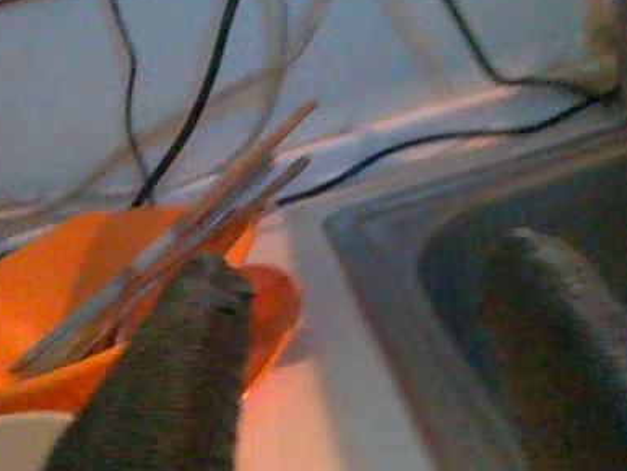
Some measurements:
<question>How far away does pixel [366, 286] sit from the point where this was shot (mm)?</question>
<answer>approximately 375 mm</answer>
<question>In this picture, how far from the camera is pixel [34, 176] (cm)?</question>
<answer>approximately 48.1 cm</answer>
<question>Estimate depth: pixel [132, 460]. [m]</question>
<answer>approximately 0.062 m</answer>
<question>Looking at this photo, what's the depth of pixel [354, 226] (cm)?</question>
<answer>approximately 44.7 cm</answer>
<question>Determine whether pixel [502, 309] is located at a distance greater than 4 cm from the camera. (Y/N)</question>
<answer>Y</answer>
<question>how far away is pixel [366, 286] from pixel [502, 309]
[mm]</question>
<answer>approximately 279 mm</answer>
